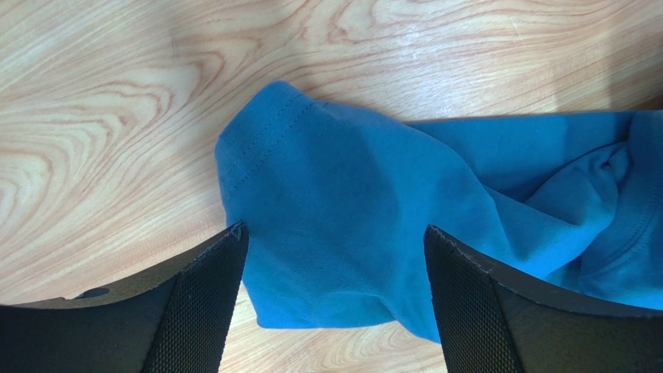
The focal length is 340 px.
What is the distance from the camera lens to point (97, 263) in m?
0.191

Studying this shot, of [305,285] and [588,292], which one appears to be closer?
[305,285]

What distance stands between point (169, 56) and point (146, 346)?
12.6cm

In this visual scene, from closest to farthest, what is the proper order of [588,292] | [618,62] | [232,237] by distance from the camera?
1. [232,237]
2. [618,62]
3. [588,292]

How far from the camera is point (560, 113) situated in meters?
0.183

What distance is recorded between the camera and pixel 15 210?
171 mm

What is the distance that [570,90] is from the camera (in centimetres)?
17.7

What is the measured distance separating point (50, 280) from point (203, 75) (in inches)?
5.99

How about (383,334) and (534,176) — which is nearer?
(534,176)

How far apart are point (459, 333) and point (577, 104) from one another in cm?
15.2

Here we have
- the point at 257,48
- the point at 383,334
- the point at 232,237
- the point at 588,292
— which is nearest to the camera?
the point at 232,237

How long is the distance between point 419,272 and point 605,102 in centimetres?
14.0

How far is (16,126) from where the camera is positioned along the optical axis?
0.154 meters

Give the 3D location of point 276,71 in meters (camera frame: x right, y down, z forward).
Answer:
(-0.028, -0.055, 0.157)

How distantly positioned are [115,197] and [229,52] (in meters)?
0.097

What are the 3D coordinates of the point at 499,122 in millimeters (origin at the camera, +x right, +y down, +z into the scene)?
(87, -36, 178)

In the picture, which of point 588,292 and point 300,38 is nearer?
point 300,38

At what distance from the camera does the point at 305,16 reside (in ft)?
0.485

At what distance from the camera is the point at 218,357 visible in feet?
0.371

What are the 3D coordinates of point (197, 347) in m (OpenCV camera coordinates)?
(-0.040, 0.045, 0.096)

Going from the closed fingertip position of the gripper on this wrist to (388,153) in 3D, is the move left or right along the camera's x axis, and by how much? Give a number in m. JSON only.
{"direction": "right", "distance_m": 0.023}

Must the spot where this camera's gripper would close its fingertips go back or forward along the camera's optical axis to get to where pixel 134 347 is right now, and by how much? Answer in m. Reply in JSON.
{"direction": "back", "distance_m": 0.083}

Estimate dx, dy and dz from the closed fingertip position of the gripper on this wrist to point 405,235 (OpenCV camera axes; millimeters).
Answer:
(33, 2, 6)

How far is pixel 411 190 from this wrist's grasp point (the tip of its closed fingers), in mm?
39

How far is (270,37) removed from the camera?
15.0cm

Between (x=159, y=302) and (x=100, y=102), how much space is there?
0.123m

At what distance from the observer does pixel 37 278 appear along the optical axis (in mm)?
190
